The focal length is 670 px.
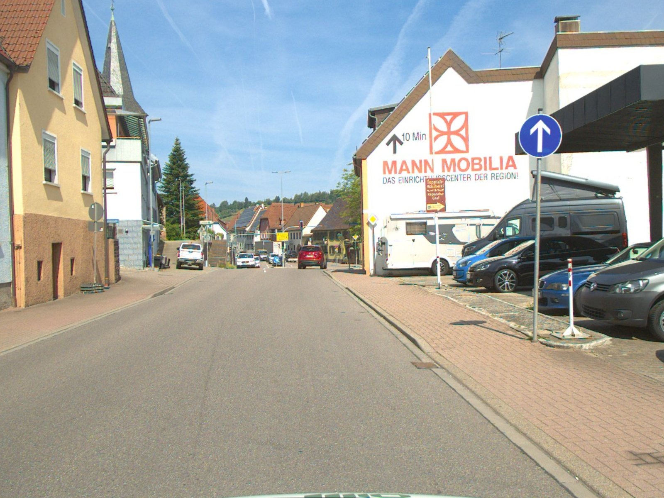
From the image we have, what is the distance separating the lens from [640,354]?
29.7 ft

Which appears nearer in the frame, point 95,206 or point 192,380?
point 192,380

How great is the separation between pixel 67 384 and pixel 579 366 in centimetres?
613

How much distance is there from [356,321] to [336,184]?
4611 centimetres

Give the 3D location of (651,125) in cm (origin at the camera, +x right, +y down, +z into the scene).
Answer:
(808, -299, 1704)

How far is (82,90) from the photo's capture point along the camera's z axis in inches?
921

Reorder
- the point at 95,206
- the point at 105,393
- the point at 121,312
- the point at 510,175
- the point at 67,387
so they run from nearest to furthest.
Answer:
1. the point at 105,393
2. the point at 67,387
3. the point at 121,312
4. the point at 95,206
5. the point at 510,175

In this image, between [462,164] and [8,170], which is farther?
[462,164]

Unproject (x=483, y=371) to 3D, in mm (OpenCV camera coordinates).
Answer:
(1897, 1458, 8411)

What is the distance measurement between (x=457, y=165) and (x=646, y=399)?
27.3 metres

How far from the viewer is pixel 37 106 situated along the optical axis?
62.1 ft

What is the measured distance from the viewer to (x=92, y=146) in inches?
961

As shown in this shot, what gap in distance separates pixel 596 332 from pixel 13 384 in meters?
8.43

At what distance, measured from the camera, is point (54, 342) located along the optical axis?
11705 millimetres

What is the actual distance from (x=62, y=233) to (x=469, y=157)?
65.3 feet

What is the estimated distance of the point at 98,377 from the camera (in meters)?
8.07

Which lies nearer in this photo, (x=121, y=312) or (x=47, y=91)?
(x=121, y=312)

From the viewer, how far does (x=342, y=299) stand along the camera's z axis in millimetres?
19600

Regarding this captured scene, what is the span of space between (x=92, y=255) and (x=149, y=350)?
15.0 metres

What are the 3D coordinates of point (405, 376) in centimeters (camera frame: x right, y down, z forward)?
(90, 148, 822)

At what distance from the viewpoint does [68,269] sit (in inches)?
843

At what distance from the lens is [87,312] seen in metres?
17.1

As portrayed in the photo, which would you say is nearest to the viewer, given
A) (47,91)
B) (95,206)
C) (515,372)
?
(515,372)
